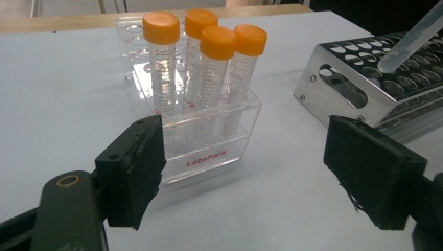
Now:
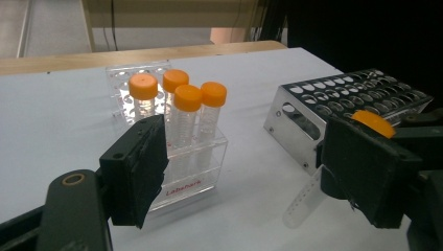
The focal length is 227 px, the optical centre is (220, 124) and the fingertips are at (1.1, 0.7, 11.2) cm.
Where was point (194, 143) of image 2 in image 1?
[222, 104]
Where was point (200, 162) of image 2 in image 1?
[226, 128]
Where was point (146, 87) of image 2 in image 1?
[166, 27]
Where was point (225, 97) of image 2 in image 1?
[264, 44]
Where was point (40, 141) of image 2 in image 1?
[46, 104]
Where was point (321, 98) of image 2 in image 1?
[368, 59]
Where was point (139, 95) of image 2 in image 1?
[156, 38]
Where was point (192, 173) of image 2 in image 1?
[217, 141]
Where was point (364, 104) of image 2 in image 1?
[420, 67]
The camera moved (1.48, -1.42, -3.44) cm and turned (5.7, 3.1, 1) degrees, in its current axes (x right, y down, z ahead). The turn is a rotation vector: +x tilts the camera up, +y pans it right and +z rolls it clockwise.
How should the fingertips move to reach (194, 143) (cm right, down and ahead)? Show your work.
In image 1: (222, 104)
Lens distortion: small
With the camera's turn undone = (222, 104) rotated by (-5.7, -3.1, -1) degrees = (210, 127)
Disparity in x = 210 - 194 = 16 px
Pixels from centre = 210 - 220 = -10 px
Depth = (focal length × move right - pixels from centre × move ahead) / disparity = (227 × 1.48 - (-10) × (-3.44)) / 16 = (335.96 - 34.4) / 16 = 301.56 / 16 = 18.8 cm
Right of the camera = (x - centre x) × depth / focal length = (194 - 220) × 18.8 / 227 = -2.2 cm
Down from the camera = (y - centre y) × depth / focal length = (143 - 124) × 18.8 / 227 = 1.6 cm
Offset = (right, down, depth) - fingertips = (-2.2, 1.6, 18.8) - (1.1, 0.7, 11.2) = (-3.3, 0.9, 7.6) cm
Between the fingers? no
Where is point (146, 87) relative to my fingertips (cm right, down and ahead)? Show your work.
In image 1: (166, 27)
Lens distortion: small
With the camera's turn undone = (166, 27) rotated by (-5.7, -3.1, -1) degrees = (154, 53)
Disparity in y = 53 - 87 = -34 px
Pixels from centre = 53 - 124 = -71 px
Depth = (focal length × move down - pixels from centre × move ahead) / disparity = (227 × (-1.42) - (-71) × (-3.44)) / (-34) = (-322.34 - 244.24) / (-34) = -566.58 / (-34) = 16.7 cm
Right of the camera = (x - centre x) × depth / focal length = (146 - 220) × 16.7 / 227 = -5.4 cm
Down from the camera = (y - centre y) × depth / focal length = (87 - 124) × 16.7 / 227 = -2.7 cm
Offset = (right, down, depth) - fingertips = (-5.4, -2.7, 16.7) - (1.1, 0.7, 11.2) = (-6.5, -3.4, 5.5) cm
Between the fingers? no
